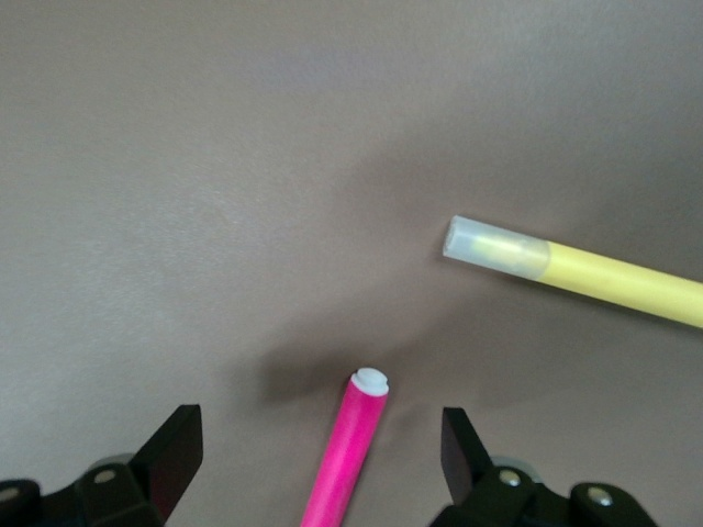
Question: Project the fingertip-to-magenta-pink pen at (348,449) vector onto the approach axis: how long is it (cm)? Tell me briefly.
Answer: That'd be 0.5 centimetres.

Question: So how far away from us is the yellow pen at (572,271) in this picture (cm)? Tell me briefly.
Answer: 15.6 centimetres or so.

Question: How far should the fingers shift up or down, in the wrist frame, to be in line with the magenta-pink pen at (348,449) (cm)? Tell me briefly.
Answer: Roughly 1.5 centimetres down.

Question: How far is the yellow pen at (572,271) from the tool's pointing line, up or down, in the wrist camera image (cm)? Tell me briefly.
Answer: Go 5.8 centimetres up.

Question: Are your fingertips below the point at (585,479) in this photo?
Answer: No.

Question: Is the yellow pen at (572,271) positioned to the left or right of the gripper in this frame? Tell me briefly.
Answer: The answer is right.

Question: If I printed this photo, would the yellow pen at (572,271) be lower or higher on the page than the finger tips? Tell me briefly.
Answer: The yellow pen at (572,271) is higher in the photo.

